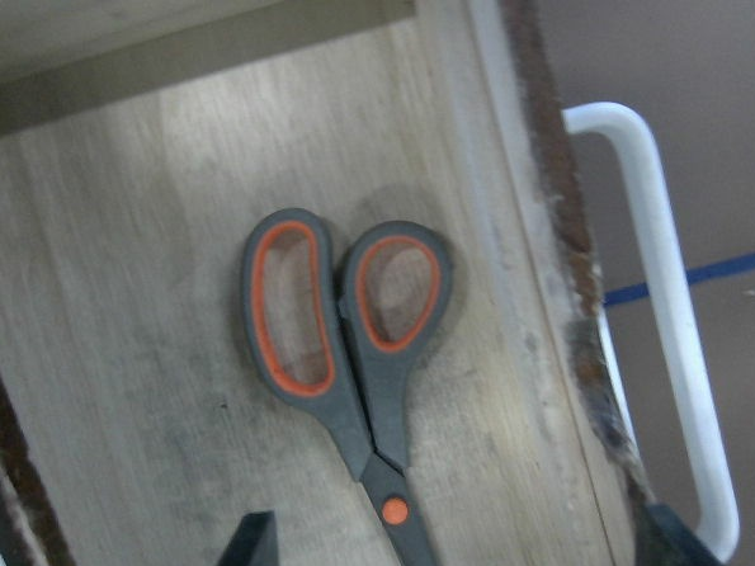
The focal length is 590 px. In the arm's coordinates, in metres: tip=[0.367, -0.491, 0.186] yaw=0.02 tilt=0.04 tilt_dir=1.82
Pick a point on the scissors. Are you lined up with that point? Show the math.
Scissors: pixel (349, 367)
Spot straight below the gripper: (442, 443)
Offset right in the image ~ -0.034 m
Offset up in the image ~ 0.032 m
Image right, in the arm's axes = (cos(yaw), sin(yaw)) = (cos(0.02), sin(0.02)) = (1.000, 0.020)
Image up, in the arm's axes = (-sin(yaw), cos(yaw)) = (-0.020, 1.000)
Move = offset right * image right + offset up * image up = -0.034 * (1.000, 0.020) + 0.032 * (-0.020, 1.000) = (-0.035, 0.031) m
New position = tip + move = (0.367, -0.491) + (-0.035, 0.031) = (0.332, -0.460) m
Distance to move = sqrt((-0.035)**2 + 0.031**2) = 0.047 m
Lined up (within 0.02 m)? 0.047 >= 0.02, so no
